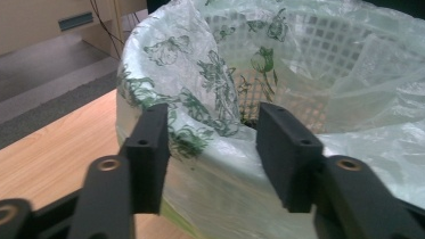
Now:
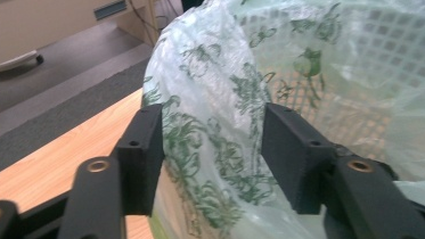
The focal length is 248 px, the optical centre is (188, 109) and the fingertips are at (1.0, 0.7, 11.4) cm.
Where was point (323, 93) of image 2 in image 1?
[276, 88]
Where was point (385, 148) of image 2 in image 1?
[326, 129]
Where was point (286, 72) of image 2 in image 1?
[245, 68]
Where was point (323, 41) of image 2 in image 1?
[273, 40]
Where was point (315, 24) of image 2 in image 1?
[266, 24]
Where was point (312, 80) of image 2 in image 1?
[267, 76]
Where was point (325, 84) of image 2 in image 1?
[277, 79]
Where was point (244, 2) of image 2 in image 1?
[208, 4]
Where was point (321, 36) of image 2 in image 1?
[272, 36]
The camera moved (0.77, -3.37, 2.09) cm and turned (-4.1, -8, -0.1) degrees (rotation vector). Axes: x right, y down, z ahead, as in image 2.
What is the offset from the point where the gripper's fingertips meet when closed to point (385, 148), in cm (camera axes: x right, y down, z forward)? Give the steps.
In image 1: (326, 129)
Lens distortion: small
Corrected for the turn = (326, 129) rotated by (4.1, 8, 0.1) degrees = (375, 113)
Disparity in y = 113 - 148 = -35 px
Pixels from centre = 113 - 109 = 4 px
Depth = (focal length * move down - pixels from centre * move ahead) / disparity = (248 * (-3.37) - 4 * 2.09) / (-35) = (-835.76 - 8.36) / (-35) = -844.12 / (-35) = 24.1 cm
Right of the camera ≈ 19.4 cm
Down from the camera ≈ 3.8 cm
Offset = (right, down, depth) - fingertips = (19.4, 3.8, 24.1) - (1.0, 0.7, 11.4) = (18.4, 3.1, 12.7) cm
If I closed now, would that point be between the fingertips? no
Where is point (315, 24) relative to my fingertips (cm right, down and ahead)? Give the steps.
In image 1: (266, 24)
Lens distortion: small
Corrected for the turn = (266, 24) rotated by (4.1, 8, 0.1) degrees = (309, -2)
Disparity in y = -2 - 24 = -26 px
Pixels from centre = -2 - 109 = -111 px
Depth = (focal length * move down - pixels from centre * move ahead) / disparity = (248 * (-3.37) - (-111) * 2.09) / (-26) = (-835.76 - (-231.99)) / (-26) = -603.77 / (-26) = 23.2 cm
Right of the camera = (x - centre x) * depth / focal length = (315 - 188) * 23.2 / 248 = 11.9 cm
Down from the camera = (y - centre y) * depth / focal length = (24 - 109) * 23.2 / 248 = -8.0 cm
Offset = (right, down, depth) - fingertips = (11.9, -8.0, 23.2) - (1.0, 0.7, 11.4) = (10.9, -8.7, 11.8) cm
If I closed now, would that point be between the fingertips? no
